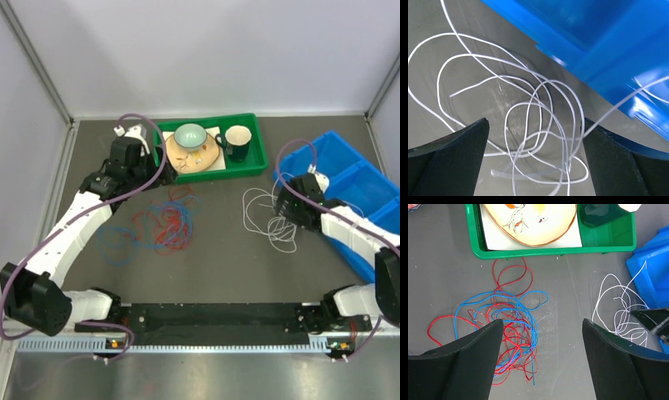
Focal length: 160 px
Would the green tray at (550, 250) remain out ahead of the end effector after it moves 30 centimeters forward? True or false?
Answer:
False.
How far do I need to slide sideways to line up with the green tray at (550, 250) in centimeters? Tell me briefly.
Answer:
1.6 centimeters right, more or less.
